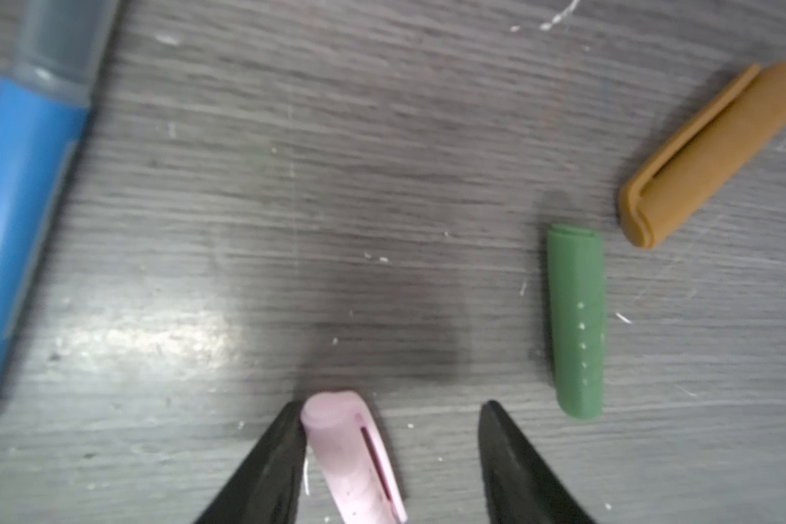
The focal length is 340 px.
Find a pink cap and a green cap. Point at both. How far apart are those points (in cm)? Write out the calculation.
Pink cap: pixel (336, 418), depth ~ 8.9 cm
Green cap: pixel (577, 276), depth ~ 9.1 cm
Offset across the image ~ 7.3 cm
Depth offset = 9.1 - 8.9 = 0.2 cm
Distance = sqrt(offset across the image**2 + depth offset**2) = sqrt(7.3**2 + 0.2**2) = 7.3 cm
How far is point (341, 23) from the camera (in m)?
0.074
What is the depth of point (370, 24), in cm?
7.5
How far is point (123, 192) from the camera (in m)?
0.074
